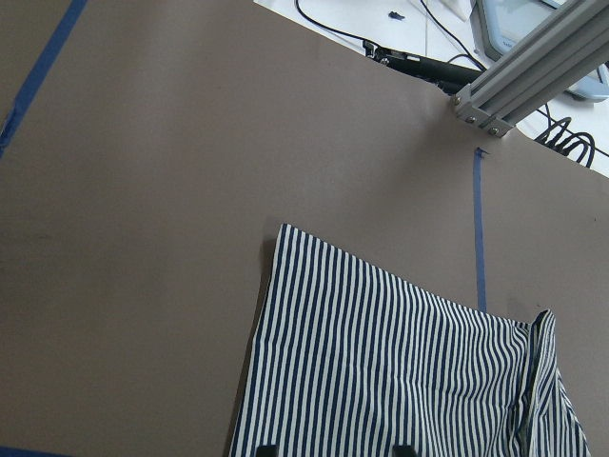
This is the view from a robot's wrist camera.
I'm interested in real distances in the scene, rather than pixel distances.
Q1. how far the spot at 398,335 from the spot at 325,404
A rough figure will do.
A1. Roughly 3 in

Q2. Please report the distance between the lens and the spot at 117,280. A rough figure will do.
A2. Roughly 11 in

Q3. Depth reading at the spot at 325,404? A rough figure will do.
A3. Roughly 12 in

Q4. From the viewpoint of this shot, is the spot at 197,440 under 6 in away? Answer yes or no.
A4. No

Q5. Calculate the distance from the spot at 491,206 to the spot at 117,280. A rough figure will do.
A5. Roughly 14 in

Q6. Say how far the spot at 197,440 is from the spot at 206,326. A rough figure will do.
A6. Roughly 3 in

